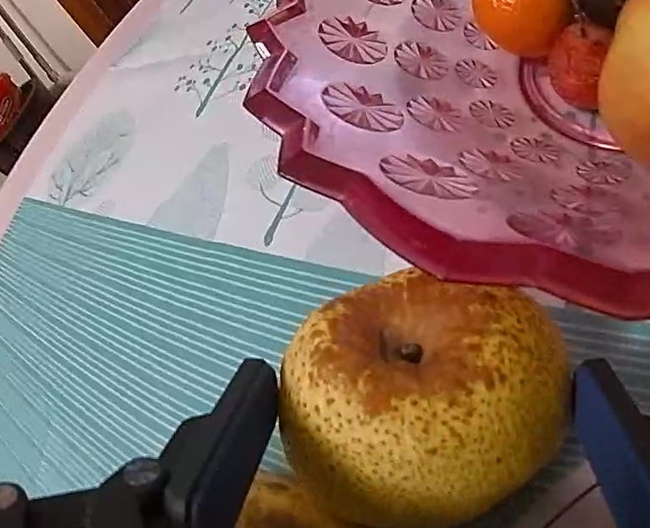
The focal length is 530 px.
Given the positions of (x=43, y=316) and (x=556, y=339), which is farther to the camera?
(x=43, y=316)

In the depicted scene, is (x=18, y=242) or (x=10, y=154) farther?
(x=10, y=154)

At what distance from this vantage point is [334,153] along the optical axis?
0.441 feet

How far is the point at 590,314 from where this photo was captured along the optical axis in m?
0.147

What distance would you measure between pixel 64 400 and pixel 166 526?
0.206 metres

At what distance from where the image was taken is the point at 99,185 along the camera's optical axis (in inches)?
12.60

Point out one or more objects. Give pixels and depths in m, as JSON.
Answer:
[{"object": "pear", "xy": [421, 402], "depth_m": 0.097}]

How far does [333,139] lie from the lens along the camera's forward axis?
0.471 feet

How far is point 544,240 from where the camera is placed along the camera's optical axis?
0.099m

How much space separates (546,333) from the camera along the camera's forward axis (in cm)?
10.9

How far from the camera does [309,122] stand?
0.479 feet

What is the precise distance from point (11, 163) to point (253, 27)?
128.7cm

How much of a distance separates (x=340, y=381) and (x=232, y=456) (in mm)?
27

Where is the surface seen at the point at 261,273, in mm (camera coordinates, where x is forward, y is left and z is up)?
(218, 27, -4)

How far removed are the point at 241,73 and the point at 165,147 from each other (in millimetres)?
65

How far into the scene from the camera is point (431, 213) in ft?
0.369

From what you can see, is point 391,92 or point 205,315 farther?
point 205,315

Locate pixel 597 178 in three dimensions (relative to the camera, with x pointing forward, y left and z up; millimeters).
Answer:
(150, -88, 27)
